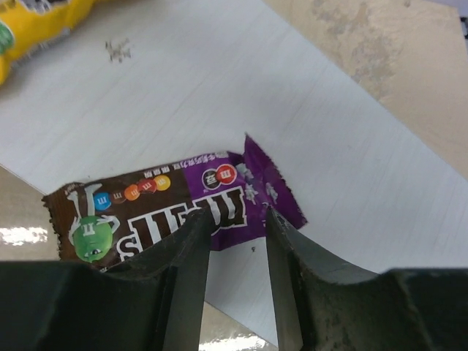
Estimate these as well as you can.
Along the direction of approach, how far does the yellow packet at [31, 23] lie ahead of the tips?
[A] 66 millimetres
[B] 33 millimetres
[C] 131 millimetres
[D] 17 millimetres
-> [A] 66 millimetres
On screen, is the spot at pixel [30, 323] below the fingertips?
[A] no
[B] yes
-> [B] yes
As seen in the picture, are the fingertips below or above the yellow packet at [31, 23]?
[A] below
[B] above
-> [A] below
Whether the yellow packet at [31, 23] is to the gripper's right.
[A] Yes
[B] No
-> [B] No
